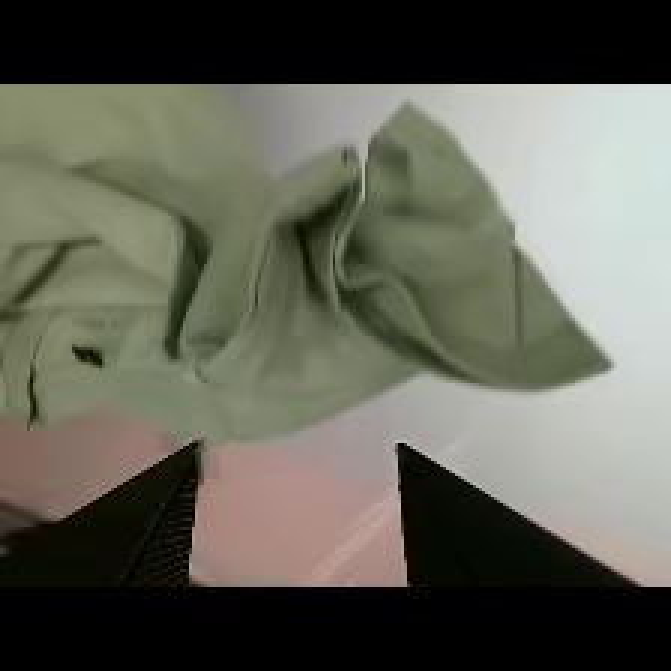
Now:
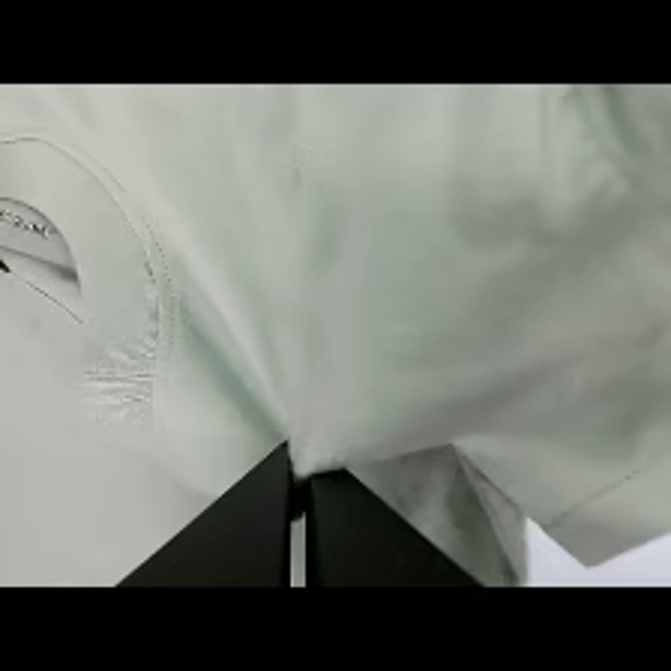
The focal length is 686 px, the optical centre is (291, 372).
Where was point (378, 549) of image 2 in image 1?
on the gripper
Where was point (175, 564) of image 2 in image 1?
on the gripper
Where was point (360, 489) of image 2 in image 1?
on the gripper
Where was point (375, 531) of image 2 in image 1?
on the gripper
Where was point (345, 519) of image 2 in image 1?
on the gripper
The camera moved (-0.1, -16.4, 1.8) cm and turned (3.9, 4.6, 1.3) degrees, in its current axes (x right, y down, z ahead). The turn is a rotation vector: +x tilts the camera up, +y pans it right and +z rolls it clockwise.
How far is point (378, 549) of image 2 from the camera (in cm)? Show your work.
Same point in image 1: it moves with the camera, so can't triangulate
Estimated depth ≈ 11.1 cm
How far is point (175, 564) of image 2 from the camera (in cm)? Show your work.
Same point in image 1: it moves with the camera, so can't triangulate
Estimated depth ≈ 10.4 cm
